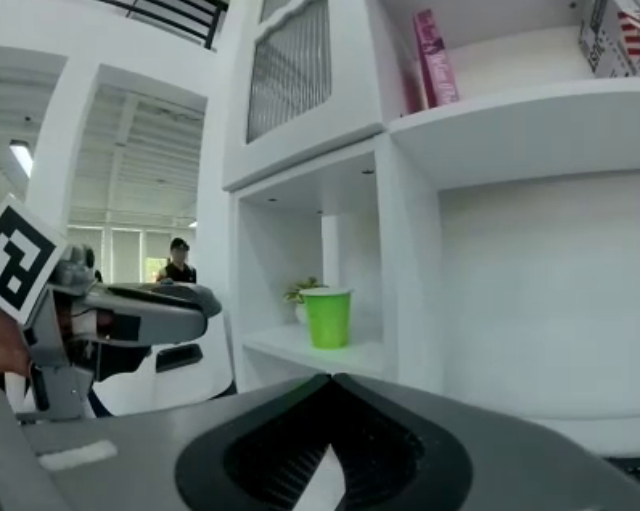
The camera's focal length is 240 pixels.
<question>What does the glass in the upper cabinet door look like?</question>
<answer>It has a ribbed texture of fine vertical lines.</answer>
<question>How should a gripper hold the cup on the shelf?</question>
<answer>Gently, by its sides</answer>
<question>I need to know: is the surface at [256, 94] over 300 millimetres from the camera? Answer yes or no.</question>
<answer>Yes</answer>
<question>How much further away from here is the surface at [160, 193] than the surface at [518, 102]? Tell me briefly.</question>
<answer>Roughly 3499 millimetres.</answer>
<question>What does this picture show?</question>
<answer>A gripper's view of a white shelving unit with a green cup and a small plant in one compartment, boxes on a higher shelf, and a person in the background.</answer>
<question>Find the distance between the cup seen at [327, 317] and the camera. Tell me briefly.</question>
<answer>About 304 millimetres from the camera.</answer>
